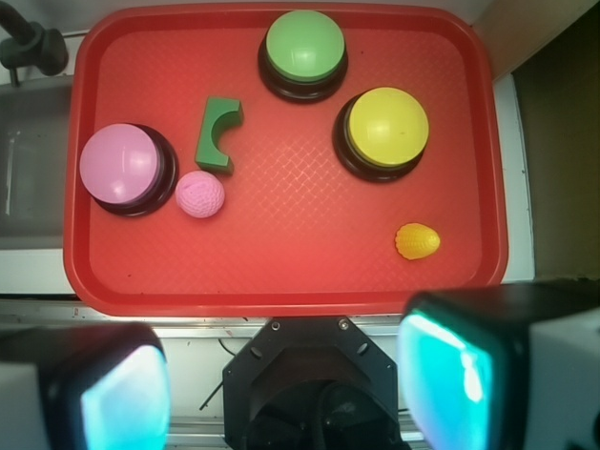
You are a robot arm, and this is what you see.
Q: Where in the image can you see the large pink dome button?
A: x=122, y=165
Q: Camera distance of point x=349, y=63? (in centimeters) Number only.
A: 31.1
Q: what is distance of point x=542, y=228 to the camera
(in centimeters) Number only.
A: 31.2
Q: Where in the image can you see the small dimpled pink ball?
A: x=200, y=195
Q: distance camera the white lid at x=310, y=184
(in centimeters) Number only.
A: Not in frame.
